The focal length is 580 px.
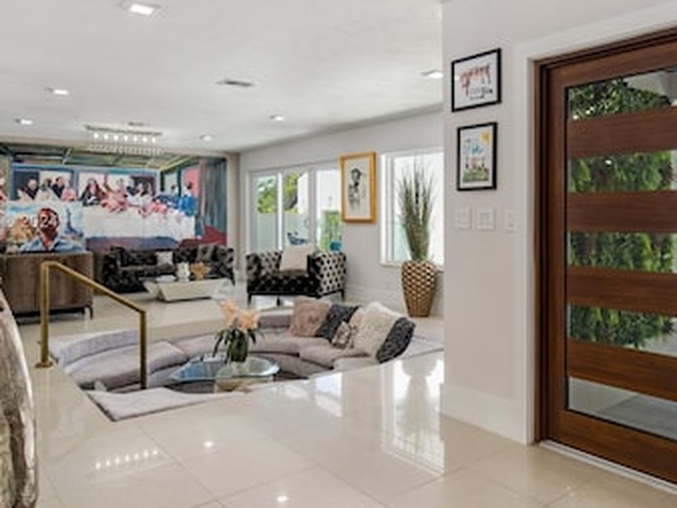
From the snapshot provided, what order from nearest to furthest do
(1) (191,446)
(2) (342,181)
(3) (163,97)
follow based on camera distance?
(1) (191,446), (3) (163,97), (2) (342,181)

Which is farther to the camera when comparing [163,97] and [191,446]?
[163,97]

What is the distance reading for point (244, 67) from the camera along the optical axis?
5.22 meters

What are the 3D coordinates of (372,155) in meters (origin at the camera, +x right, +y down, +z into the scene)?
(0.53, -1.41, 8.31)

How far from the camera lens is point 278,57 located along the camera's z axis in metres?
4.84

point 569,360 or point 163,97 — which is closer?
point 569,360

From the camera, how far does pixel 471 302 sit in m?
3.30

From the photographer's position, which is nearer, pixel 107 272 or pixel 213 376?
pixel 213 376

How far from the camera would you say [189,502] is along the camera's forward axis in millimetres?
2630

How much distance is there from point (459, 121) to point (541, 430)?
179cm

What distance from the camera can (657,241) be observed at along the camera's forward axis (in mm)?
2430

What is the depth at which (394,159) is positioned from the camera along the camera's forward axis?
8.12 metres

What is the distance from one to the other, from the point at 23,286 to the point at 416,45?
569 cm

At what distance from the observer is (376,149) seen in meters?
8.27

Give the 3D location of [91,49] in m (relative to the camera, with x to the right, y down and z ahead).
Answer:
(-1.84, -1.59, 4.82)

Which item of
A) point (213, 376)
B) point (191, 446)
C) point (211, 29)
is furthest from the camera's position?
point (213, 376)

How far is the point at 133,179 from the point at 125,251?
163 cm

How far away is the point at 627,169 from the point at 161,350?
16.6ft

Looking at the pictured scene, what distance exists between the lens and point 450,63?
335cm

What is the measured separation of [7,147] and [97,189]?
136cm

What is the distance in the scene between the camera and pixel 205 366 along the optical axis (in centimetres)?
529

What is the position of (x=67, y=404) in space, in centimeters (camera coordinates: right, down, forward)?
(-161, 91, 403)

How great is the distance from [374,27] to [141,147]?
7.67m
